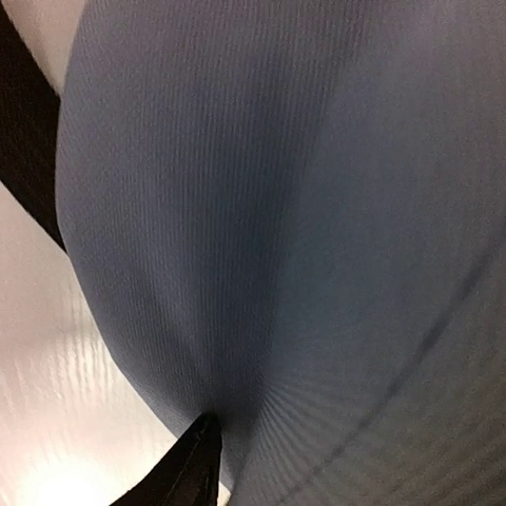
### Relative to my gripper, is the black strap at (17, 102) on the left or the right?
Left.

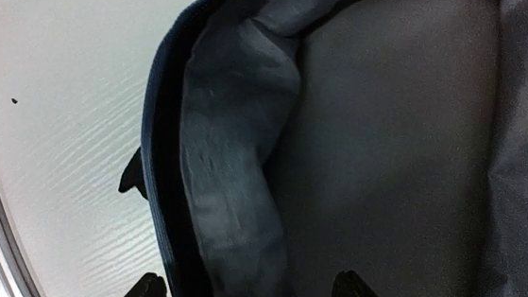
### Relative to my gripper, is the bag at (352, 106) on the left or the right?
Right.

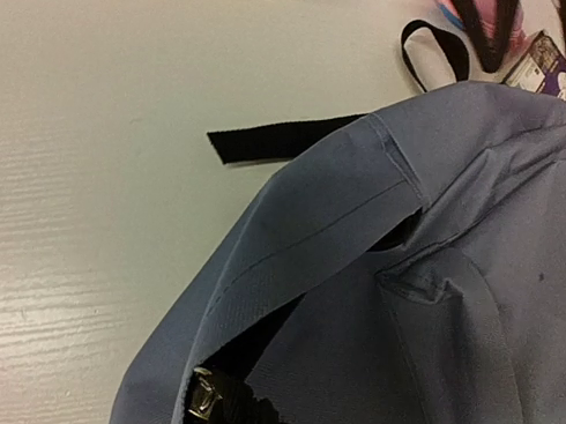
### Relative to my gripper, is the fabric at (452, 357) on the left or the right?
Right.

